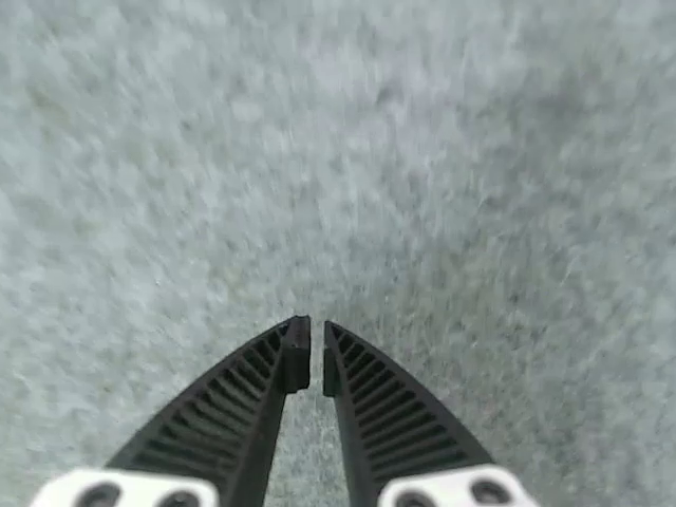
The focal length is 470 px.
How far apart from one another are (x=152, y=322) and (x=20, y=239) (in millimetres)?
54

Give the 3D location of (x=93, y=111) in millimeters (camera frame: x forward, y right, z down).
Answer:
(168, -90, -50)

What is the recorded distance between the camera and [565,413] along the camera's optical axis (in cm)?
14.9

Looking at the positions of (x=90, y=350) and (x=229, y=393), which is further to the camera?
(x=90, y=350)

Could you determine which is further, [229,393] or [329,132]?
[329,132]

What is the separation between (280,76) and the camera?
0.17 m

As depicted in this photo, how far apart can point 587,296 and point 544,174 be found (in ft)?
0.14

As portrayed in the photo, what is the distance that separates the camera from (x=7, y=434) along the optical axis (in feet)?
0.49

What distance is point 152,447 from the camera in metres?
0.09

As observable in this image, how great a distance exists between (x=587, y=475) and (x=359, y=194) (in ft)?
0.37

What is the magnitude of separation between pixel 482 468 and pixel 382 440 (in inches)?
0.74

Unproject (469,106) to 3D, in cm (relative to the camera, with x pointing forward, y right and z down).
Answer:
(16.8, 4.3, -5.2)

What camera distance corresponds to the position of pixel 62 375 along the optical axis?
0.15 meters

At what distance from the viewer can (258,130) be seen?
16.7cm

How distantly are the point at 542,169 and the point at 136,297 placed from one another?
142mm

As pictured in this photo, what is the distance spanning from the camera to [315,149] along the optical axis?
165 millimetres

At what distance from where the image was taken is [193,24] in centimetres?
17.5

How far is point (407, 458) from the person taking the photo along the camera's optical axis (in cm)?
8.5

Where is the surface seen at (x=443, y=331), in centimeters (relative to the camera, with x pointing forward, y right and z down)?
(15.3, 3.1, 2.5)
